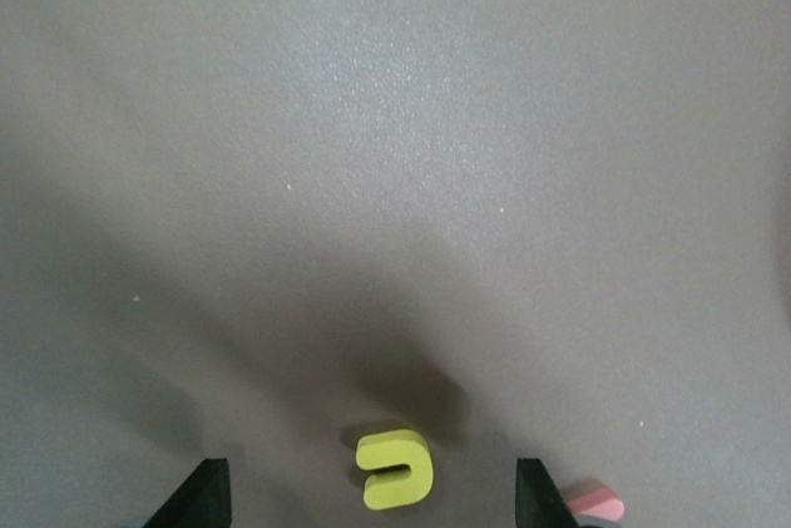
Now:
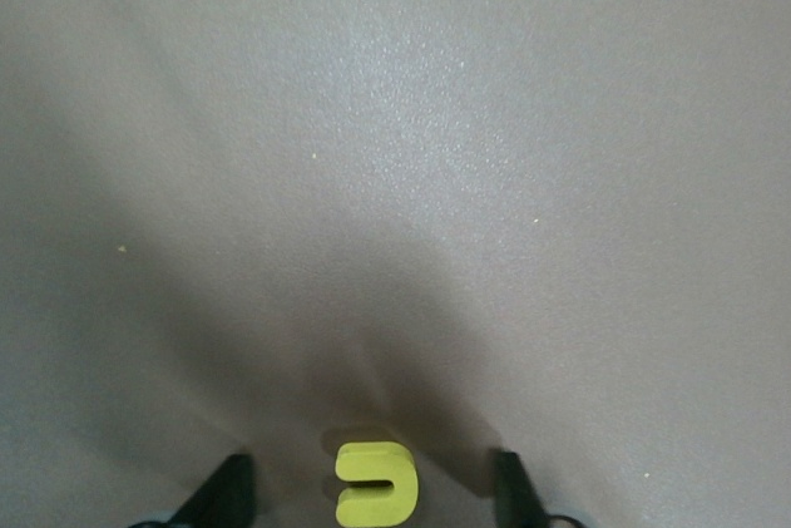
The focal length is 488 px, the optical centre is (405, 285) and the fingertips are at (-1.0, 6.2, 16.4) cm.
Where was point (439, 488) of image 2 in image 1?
[455, 464]
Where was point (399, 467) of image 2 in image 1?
[413, 451]
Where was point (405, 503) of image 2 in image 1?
[423, 482]
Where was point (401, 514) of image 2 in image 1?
[421, 492]
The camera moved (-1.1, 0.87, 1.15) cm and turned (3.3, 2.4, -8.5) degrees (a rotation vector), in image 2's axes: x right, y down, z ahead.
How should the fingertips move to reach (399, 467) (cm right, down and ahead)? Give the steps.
In image 1: (413, 451)
Lens distortion: small
Corrected for the turn = (413, 451) rotated by (-3.3, -2.4, 8.5) degrees = (365, 481)
Parallax in x = 365 − 399 = -34 px
Pixels from centre = 365 − 405 = -40 px
Depth = (focal length × move right − pixels from centre × move ahead) / parallax = (488 × (-1.1) − (-40) × 1.15) / (-34) = (-536.8 − (-46)) / (-34) = -490.8 / (-34) = 14.4 cm
Right of the camera = (x − centre x) × depth / focal length = (399 − 405) × 14.4 / 488 = -0.2 cm
Down from the camera = (y − centre y) × depth / focal length = (467 − 285) × 14.4 / 488 = 5.4 cm
From the fingertips = (right, down, depth) − fingertips = (-0.2, 5.4, 14.4) − (-1.0, 6.2, 16.4) = (0.8, -0.8, -2.0) cm
Between the fingers? yes
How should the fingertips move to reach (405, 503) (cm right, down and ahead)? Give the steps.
In image 1: (423, 482)
Lens distortion: small
Corrected for the turn = (423, 482) rotated by (-3.3, -2.4, 8.5) degrees = (371, 515)
Parallax in x = 371 − 405 = -34 px
Pixels from centre = 371 − 405 = -34 px
Depth = (focal length × move right − pixels from centre × move ahead) / parallax = (488 × (-1.1) − (-34) × 1.15) / (-34) = (-536.8 − (-39.1)) / (-34) = -497.7 / (-34) = 14.6 cm
Right of the camera = (x − centre x) × depth / focal length = (405 − 405) × 14.6 / 488 = 0.0 cm
Down from the camera = (y − centre y) × depth / focal length = (503 − 285) × 14.6 / 488 = 6.5 cm
From the fingertips = (right, down, depth) − fingertips = (0.0, 6.5, 14.6) − (-1.0, 6.2, 16.4) = (1.0, 0.3, -1.8) cm
Between the fingers? yes
